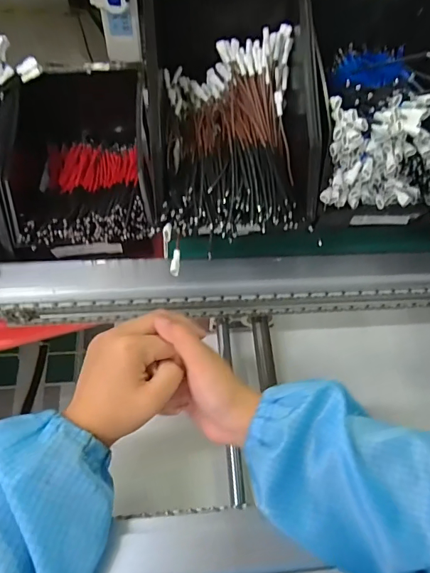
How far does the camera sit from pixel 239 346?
0.52 meters

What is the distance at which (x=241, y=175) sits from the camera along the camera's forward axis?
406 millimetres

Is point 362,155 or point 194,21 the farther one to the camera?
point 194,21

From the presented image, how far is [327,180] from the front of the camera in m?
0.39

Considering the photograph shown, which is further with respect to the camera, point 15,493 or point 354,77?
point 354,77

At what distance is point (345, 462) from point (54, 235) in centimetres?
37.8

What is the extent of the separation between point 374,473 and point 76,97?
1.978 feet

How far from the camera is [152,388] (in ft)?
1.00

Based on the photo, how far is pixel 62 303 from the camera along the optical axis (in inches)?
16.71

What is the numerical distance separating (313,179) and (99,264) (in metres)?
0.23

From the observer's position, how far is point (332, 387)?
305 millimetres

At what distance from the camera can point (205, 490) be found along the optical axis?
1.362ft

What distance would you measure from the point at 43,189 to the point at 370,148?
15.87 inches

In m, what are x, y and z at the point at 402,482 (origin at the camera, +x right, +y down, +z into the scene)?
(0.137, 0.143, 0.275)

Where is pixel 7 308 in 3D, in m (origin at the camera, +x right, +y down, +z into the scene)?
(-0.214, 0.025, 0.422)

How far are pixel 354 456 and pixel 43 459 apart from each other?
0.726 feet

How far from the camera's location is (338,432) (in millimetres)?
288

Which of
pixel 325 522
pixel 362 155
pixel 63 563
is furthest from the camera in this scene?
pixel 362 155

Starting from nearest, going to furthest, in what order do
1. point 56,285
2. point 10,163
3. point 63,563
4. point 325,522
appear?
point 63,563, point 325,522, point 56,285, point 10,163

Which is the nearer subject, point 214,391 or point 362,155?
point 214,391

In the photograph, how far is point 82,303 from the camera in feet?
1.40

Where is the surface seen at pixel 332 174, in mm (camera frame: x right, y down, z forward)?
(113, -105, 398)

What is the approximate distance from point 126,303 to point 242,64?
0.29 meters
